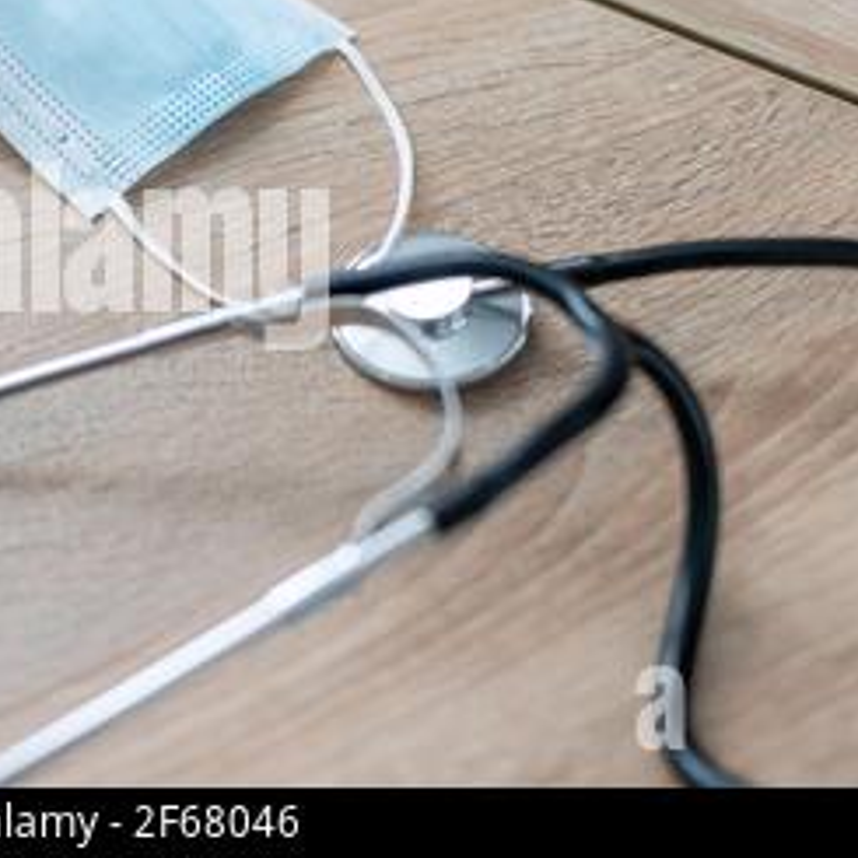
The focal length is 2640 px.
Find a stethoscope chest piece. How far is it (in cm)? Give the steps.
Location: (443, 327)
Edge pixels: (341, 351), (530, 302)
Span in pixels = √((530 - 341)² + (351 - 302)²) = 195 px
Real span ≈ 4.3 cm
Depth = focal length · real span / span in pixels = 2640 · 4.3 / 195 = 58.2 cm
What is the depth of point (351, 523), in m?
0.553
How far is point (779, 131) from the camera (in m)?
0.627
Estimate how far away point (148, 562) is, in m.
0.551
